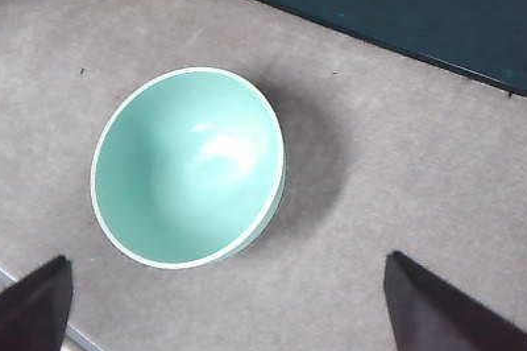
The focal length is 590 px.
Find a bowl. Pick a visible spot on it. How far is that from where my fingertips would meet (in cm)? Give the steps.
Where the fingertips would meet: at (232, 273), depth ≈ 12.3 cm
Bowl: at (189, 155), depth ≈ 39.9 cm
Ahead = object depth - fingertip depth = 39.9 - 12.3 = 27.6 cm
Right of the fingertips ≈ -2.7 cm
Down from the fingertips ≈ -1.3 cm
Straight-line distance = √(ahead² + right² + down²) = √(27.6² + (-2.7)² + (-1.3)²) = 27.8 cm
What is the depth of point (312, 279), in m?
0.344
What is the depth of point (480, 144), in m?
0.337
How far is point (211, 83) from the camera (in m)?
0.366
